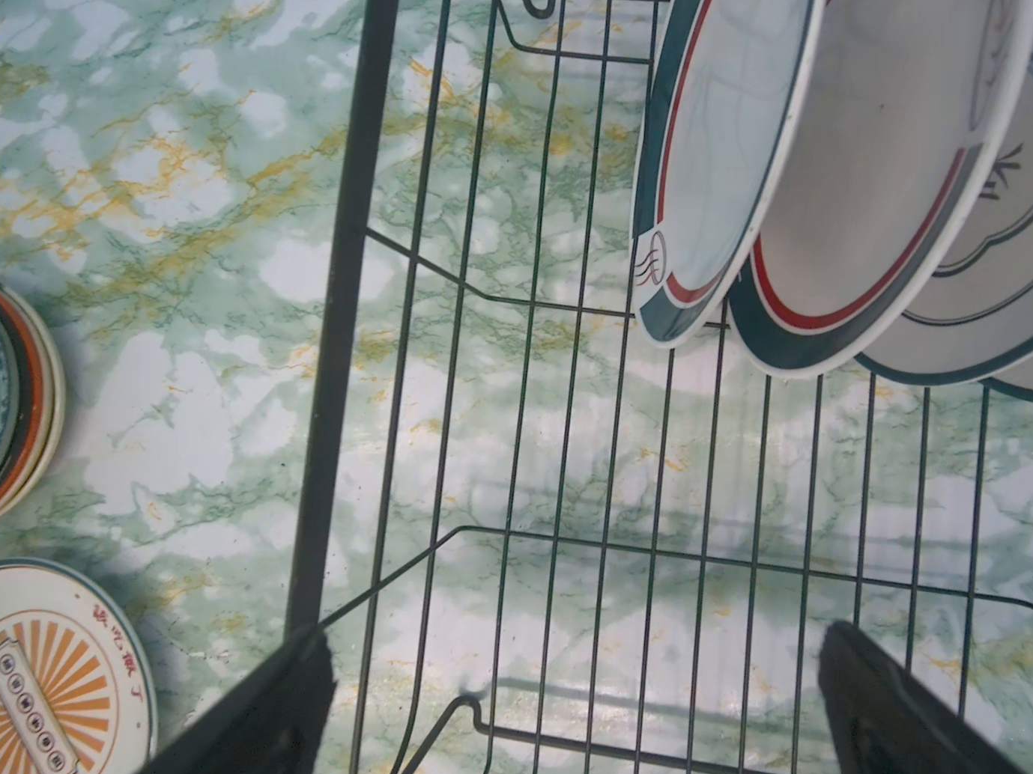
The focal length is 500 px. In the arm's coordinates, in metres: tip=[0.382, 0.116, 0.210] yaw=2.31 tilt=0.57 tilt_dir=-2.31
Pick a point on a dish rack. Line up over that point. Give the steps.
Dish rack: at (595, 521)
Spot straight below the gripper: (583, 500)
Offset right in the image ≈ 0.006 m
Offset up in the image ≈ -0.011 m
Image right, in the arm's axes = (cos(yaw), sin(yaw)) = (cos(2.31), sin(2.31)) = (-0.674, 0.739)
Image up, in the arm's axes = (-sin(yaw), cos(yaw)) = (-0.739, -0.674)
Move = offset right × image right + offset up × image up = 0.006 × (-0.674, 0.739) + (-0.011) × (-0.739, -0.674) = (0.004, 0.012) m
New position = tip + move = (0.382, 0.116) + (0.004, 0.012) = (0.386, 0.128) m
Length of the move = √(0.004² + 0.012²) = 0.013 m
Lined up before moving (within 0.02 m)? 0.013 < 0.02, so yes
